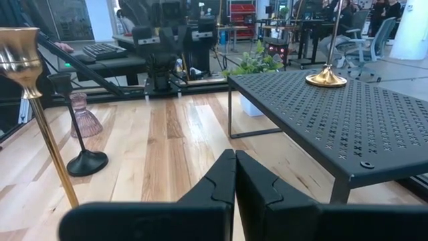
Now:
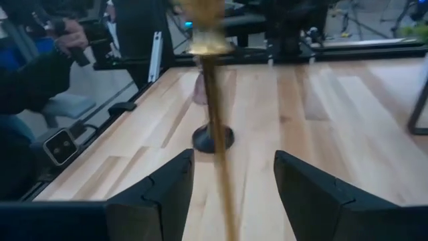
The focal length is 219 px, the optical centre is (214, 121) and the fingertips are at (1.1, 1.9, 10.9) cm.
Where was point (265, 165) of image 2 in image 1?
[130, 177]
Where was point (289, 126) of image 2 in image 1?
[154, 145]
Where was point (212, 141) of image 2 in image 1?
[85, 166]
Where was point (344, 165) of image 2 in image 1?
[187, 165]
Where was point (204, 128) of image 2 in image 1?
[78, 157]
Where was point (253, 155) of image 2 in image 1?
[122, 171]
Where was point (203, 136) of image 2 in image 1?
[77, 163]
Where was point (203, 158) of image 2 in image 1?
[77, 181]
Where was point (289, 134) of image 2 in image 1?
[153, 151]
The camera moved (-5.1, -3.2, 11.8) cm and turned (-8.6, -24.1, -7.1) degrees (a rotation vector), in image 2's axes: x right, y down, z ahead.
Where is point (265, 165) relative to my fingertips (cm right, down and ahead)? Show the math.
Same point in image 1: (130, 177)
Lens distortion: small
With the camera's turn undone = (130, 177) rotated by (8.6, 24.1, 7.1) degrees = (223, 136)
Shift in x = 223 - 265 = -42 px
Pixels from centre = 223 - 214 = 9 px
Depth = (focal length * move right - pixels from centre * move ahead) / shift = (219 * (-5.1) - 9 * 11.8) / (-42) = (-1116.9 - 106.2) / (-42) = -1223.1 / (-42) = 29.1 cm
Right of the camera = (x - centre x) * depth / focal length = (265 - 214) * 29.1 / 219 = 6.8 cm
Down from the camera = (y - centre y) * depth / focal length = (165 - 121) * 29.1 / 219 = 5.8 cm
Offset = (right, down, depth) - fingertips = (6.8, 5.8, 29.1) - (1.1, 1.9, 10.9) = (5.7, 3.9, 18.2) cm
If I closed now, would that point be between the fingertips? no
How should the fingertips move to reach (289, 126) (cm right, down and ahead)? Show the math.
Same point in image 1: (154, 145)
Lens distortion: small
With the camera's turn undone = (154, 145) rotated by (8.6, 24.1, 7.1) degrees = (247, 110)
Shift in x = 247 - 289 = -42 px
Pixels from centre = 247 - 214 = 33 px
Depth = (focal length * move right - pixels from centre * move ahead) / shift = (219 * (-5.1) - 33 * 11.8) / (-42) = (-1116.9 - 389.4) / (-42) = -1506.3 / (-42) = 35.9 cm
Right of the camera = (x - centre x) * depth / focal length = (289 - 214) * 35.9 / 219 = 12.3 cm
Down from the camera = (y - centre y) * depth / focal length = (126 - 121) * 35.9 / 219 = 0.8 cm
Offset = (right, down, depth) - fingertips = (12.3, 0.8, 35.9) - (1.1, 1.9, 10.9) = (11.2, -1.1, 25.0) cm
If I closed now, would that point be between the fingertips? no
